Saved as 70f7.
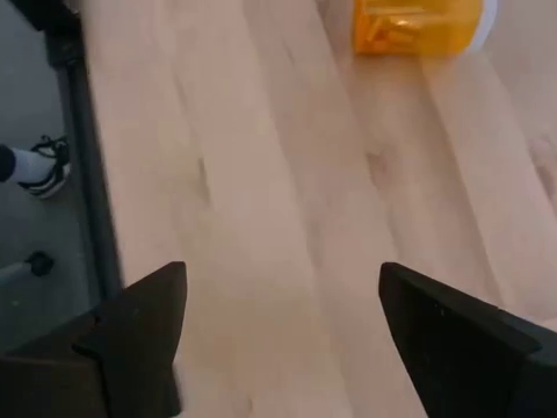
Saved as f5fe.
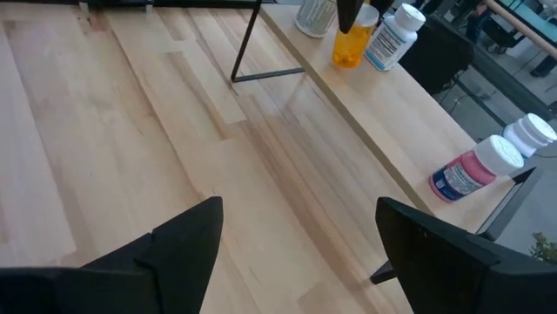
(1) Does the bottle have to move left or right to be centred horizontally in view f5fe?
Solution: left
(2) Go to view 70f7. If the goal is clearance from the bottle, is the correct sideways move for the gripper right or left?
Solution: left
